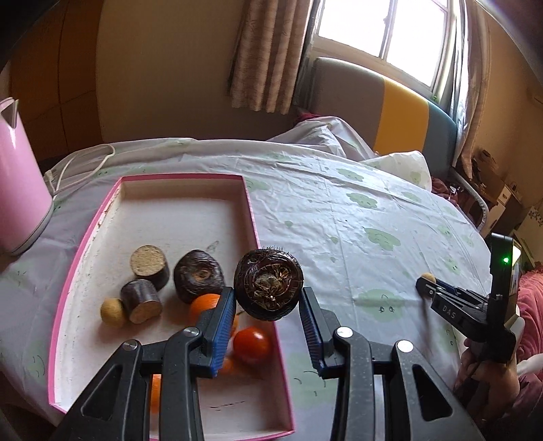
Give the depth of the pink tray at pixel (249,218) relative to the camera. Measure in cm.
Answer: The camera is 23.8 centimetres from the pink tray at pixel (249,218).
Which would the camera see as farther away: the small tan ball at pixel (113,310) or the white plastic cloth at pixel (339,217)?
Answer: The white plastic cloth, it's more distant.
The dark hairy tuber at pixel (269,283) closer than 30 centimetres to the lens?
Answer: Yes
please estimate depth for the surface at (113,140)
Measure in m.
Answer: Somewhere near 1.150 metres.
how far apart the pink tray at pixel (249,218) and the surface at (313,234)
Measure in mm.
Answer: Around 90 millimetres.
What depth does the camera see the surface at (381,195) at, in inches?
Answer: Its depth is about 15.4 inches.
